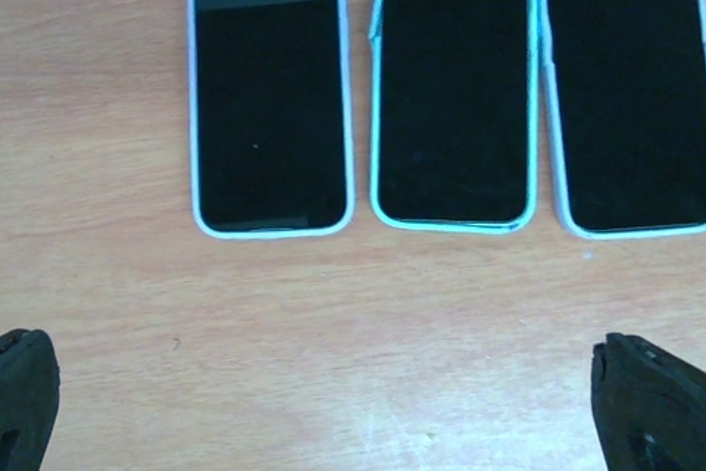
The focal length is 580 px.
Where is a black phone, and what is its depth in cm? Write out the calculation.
Location: (453, 25)
Edges: (374, 72), (536, 72)
Size in pixels = 536 - 374 = 162 px
True size ≈ 7.5 cm
Depth = focal length × true size / size in pixels = 580 × 7.5 / 162 = 26.9 cm
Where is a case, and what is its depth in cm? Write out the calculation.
Location: (477, 227)
Edges: (372, 72), (537, 72)
Size in pixels = 537 - 372 = 165 px
True size ≈ 7.7 cm
Depth = focal length × true size / size in pixels = 580 × 7.7 / 165 = 27.1 cm
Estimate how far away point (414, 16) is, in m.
0.274
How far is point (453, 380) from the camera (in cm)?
27.1
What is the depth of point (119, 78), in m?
0.288
